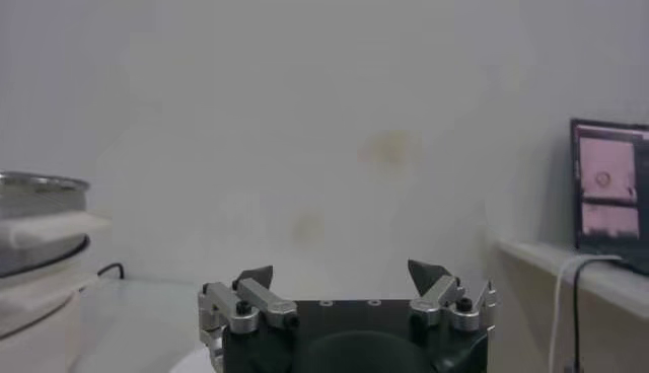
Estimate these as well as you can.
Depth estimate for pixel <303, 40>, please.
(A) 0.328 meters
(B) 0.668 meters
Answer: (B)
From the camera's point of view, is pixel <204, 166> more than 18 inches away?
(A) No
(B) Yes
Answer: (B)
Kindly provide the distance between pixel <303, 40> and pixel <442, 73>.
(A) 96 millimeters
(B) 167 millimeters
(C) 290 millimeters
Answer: (C)
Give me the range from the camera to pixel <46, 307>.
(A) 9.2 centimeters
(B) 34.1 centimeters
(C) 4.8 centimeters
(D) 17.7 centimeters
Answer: (B)
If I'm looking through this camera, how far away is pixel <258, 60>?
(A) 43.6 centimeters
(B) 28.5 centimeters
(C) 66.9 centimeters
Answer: (C)
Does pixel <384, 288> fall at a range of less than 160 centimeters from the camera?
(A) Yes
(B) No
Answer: (A)
